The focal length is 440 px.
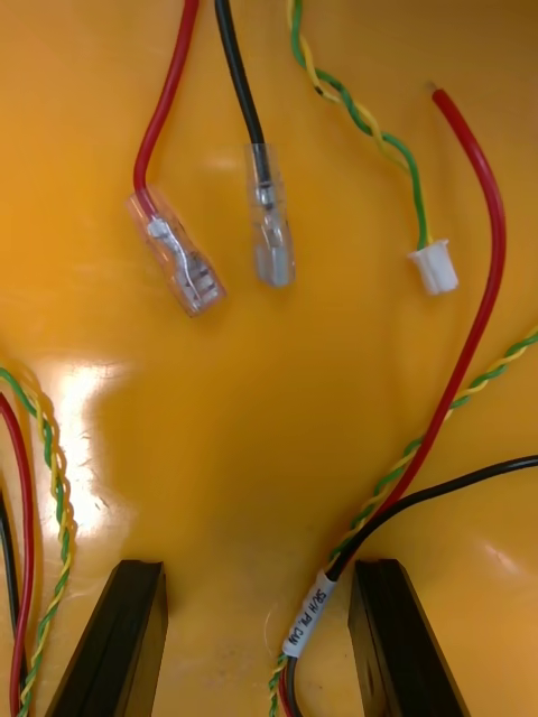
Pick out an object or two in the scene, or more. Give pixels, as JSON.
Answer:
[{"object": "white-labelled black cable", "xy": [308, 615]}]

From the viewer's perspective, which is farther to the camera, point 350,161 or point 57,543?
point 57,543

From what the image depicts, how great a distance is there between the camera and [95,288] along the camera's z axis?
0.258 feet

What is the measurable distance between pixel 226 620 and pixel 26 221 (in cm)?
9.5

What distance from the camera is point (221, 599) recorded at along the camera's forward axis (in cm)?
10.1

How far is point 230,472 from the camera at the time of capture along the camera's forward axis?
91mm

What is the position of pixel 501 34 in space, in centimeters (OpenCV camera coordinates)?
(3.7, -5.0, 6.7)

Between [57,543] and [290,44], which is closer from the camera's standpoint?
[290,44]

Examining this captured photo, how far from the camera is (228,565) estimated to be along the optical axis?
98 millimetres

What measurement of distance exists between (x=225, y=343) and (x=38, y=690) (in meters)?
0.102

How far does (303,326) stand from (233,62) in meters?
0.043

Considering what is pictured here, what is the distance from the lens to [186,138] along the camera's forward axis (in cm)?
7.1

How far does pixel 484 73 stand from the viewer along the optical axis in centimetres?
6.9

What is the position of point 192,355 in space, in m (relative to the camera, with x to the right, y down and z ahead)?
(-0.013, 0.000, 0.083)

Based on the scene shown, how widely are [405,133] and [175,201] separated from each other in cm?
3.9

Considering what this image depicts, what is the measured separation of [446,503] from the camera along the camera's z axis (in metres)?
0.094

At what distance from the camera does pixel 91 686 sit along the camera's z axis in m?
0.071

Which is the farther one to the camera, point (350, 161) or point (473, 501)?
point (473, 501)
